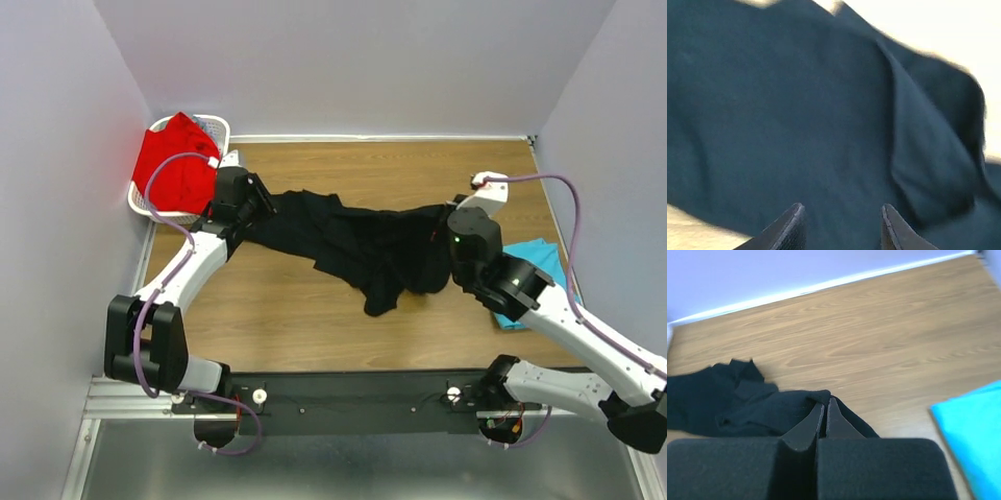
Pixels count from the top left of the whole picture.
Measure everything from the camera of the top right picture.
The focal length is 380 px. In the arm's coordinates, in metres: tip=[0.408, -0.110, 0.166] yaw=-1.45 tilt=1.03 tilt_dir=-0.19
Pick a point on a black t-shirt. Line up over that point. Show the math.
Black t-shirt: pixel (740, 124)
Spot straight below the gripper: (756, 205)
Error right in the image ≈ -0.014 m
Error up in the image ≈ 0.060 m
Image right, in the arm's axes = (cos(yaw), sin(yaw)) = (cos(-1.45), sin(-1.45)) = (0.121, -0.993)
Image up, in the arm's axes = (-sin(yaw), cos(yaw)) = (0.993, 0.121)
Move = error right * image right + error up * image up = -0.014 * (0.121, -0.993) + 0.060 * (0.993, 0.121) = (0.058, 0.021) m
Target = tip + move = (0.408, -0.110) + (0.058, 0.021) = (0.466, -0.089) m
Distance to move = sqrt(0.058^2 + 0.021^2) = 0.062 m
Lined up before the move (within 0.02 m)? 0.062 >= 0.02, so no
